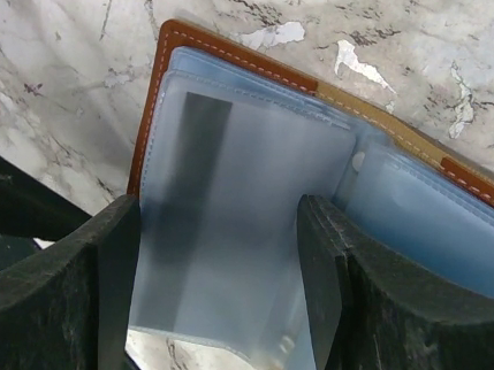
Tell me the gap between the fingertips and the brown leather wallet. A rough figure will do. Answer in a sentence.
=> The brown leather wallet lies roughly 6 cm from the fingertips.
